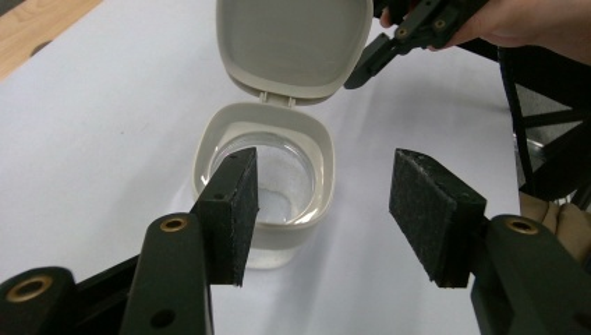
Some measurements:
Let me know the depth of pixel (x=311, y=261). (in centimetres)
24 cm or so.
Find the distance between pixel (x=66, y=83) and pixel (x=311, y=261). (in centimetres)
I'd say 28 cm.
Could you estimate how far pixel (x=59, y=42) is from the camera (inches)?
Maybe 12 in.
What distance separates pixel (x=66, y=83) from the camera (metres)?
Estimated at 0.28 m.
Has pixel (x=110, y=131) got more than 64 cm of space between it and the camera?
no
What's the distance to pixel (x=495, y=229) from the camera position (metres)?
It's 0.07 m away.
